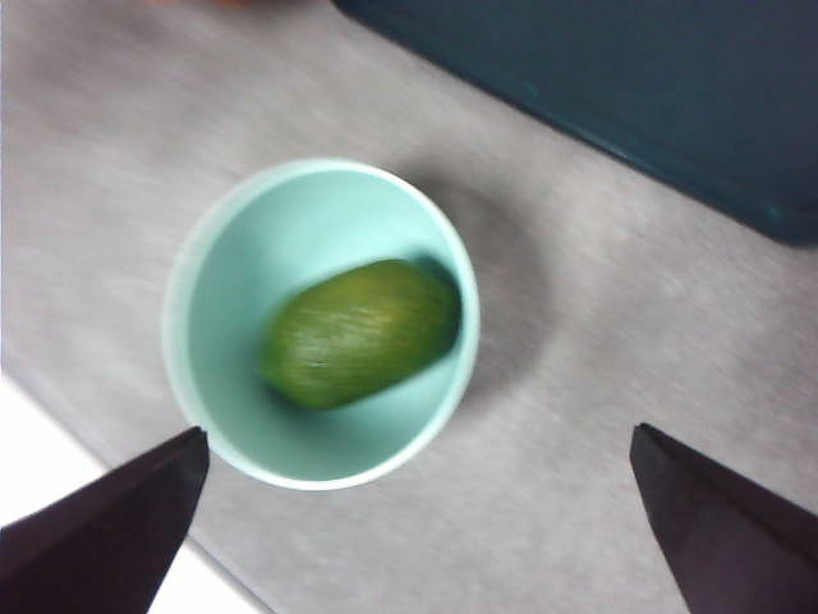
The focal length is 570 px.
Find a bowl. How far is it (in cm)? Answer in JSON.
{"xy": [308, 220], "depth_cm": 23.9}
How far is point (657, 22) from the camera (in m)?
0.241
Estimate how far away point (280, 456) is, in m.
0.218
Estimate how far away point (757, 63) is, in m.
0.228
